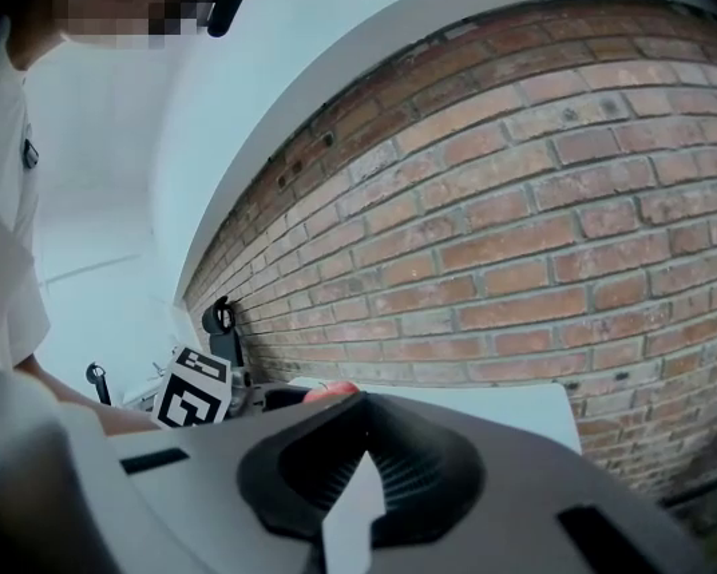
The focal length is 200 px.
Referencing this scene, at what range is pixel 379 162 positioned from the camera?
366mm

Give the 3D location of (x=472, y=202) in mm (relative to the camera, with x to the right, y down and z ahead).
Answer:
(184, -141, 289)

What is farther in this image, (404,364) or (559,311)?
(404,364)

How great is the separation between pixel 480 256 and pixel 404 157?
0.226 metres

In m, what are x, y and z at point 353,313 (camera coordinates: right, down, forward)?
(-0.012, 0.065, 0.492)

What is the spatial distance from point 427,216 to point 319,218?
0.877 feet

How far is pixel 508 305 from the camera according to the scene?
28.8 centimetres

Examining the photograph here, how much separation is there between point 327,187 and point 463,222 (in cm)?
31.4

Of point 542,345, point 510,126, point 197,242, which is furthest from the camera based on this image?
point 197,242

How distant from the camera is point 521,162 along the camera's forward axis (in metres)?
0.229

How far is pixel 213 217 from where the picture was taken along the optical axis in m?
0.653

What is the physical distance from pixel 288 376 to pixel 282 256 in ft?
1.636

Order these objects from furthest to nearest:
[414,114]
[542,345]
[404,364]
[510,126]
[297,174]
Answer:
1. [297,174]
2. [404,364]
3. [414,114]
4. [542,345]
5. [510,126]

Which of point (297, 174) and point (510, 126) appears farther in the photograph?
point (297, 174)

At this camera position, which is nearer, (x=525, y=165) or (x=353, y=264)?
(x=525, y=165)

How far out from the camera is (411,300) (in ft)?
1.299

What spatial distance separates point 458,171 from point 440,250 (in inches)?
5.48

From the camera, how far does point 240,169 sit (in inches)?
18.53

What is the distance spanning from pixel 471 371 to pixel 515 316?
5.66 inches

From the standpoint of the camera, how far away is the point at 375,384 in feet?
1.669

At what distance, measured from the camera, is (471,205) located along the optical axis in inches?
11.49

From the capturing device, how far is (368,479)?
24.0 centimetres

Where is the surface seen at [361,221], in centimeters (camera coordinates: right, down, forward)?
(0.6, -13.9, 42.0)
